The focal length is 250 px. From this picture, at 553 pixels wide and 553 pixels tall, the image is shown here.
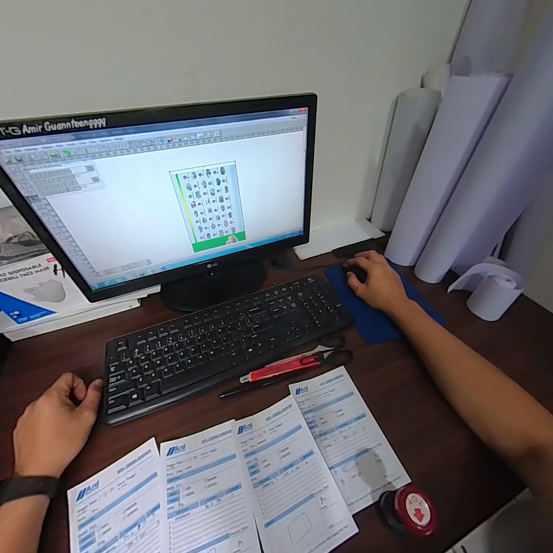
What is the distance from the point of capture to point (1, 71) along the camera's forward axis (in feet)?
1.226

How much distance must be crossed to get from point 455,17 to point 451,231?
15.68 inches

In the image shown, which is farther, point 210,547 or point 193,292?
point 193,292

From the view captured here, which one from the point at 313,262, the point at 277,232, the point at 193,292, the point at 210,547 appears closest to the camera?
the point at 210,547

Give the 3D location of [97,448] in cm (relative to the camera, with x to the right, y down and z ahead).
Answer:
(-24.7, 23.6, 34.0)

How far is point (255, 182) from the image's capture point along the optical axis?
0.427 metres

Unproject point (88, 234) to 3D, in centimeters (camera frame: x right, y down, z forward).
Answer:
(-28.6, -6.4, 37.5)

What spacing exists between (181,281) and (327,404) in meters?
0.378

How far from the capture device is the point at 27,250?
370mm

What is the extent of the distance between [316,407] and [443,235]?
0.430 meters

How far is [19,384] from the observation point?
1.357ft

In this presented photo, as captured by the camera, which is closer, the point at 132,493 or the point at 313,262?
the point at 132,493

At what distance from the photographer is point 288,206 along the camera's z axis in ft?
1.586

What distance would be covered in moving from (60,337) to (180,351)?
287 mm

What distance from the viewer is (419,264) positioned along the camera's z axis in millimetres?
584

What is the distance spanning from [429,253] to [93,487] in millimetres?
704

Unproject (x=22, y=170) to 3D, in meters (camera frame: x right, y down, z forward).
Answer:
(-0.309, -0.129, 0.301)

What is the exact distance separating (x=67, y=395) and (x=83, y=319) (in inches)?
7.47

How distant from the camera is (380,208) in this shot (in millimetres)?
695

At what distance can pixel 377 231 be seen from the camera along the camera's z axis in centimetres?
70.7

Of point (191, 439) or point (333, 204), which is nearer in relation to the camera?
point (191, 439)

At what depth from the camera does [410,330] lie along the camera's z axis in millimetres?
440

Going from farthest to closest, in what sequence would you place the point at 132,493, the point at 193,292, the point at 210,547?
1. the point at 193,292
2. the point at 132,493
3. the point at 210,547
